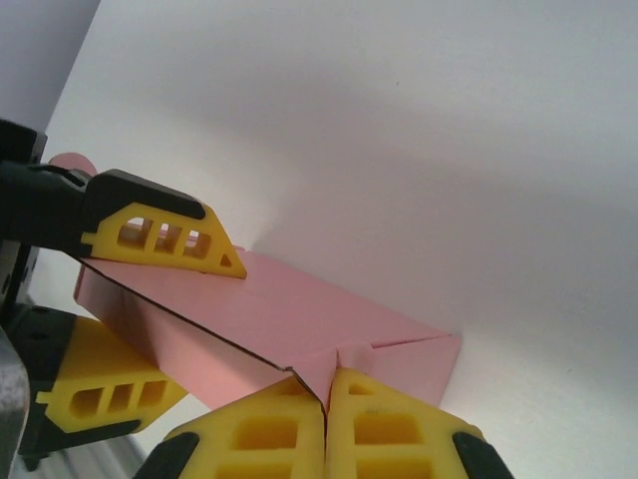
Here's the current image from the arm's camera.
Distance of point <363, 325> from the lens?
A: 25.3cm
B: 48.6cm
C: 13.2cm
C
Distance of the box at <289, 309> from the lens?
A: 25.6cm
B: 12.5cm
C: 8.8cm
D: 17.9cm
B
Distance of point <465, 182> from the lens?
A: 11.7cm
B: 6.8cm
C: 20.0cm
C
